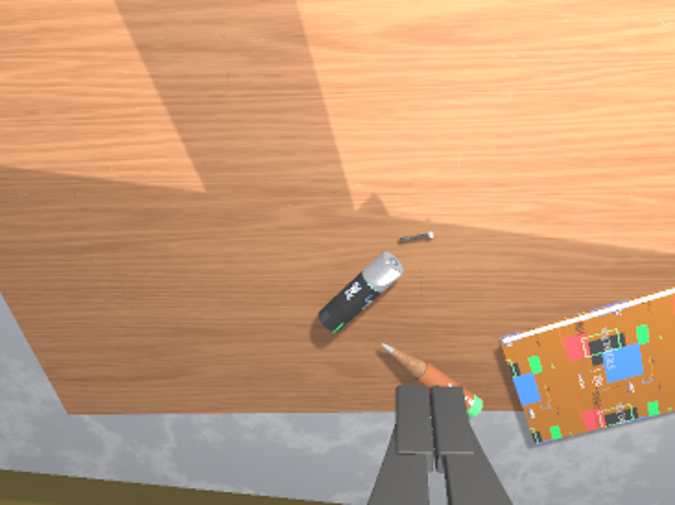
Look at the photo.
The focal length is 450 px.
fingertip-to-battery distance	171 mm.
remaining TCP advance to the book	175 mm.
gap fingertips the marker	210 mm.
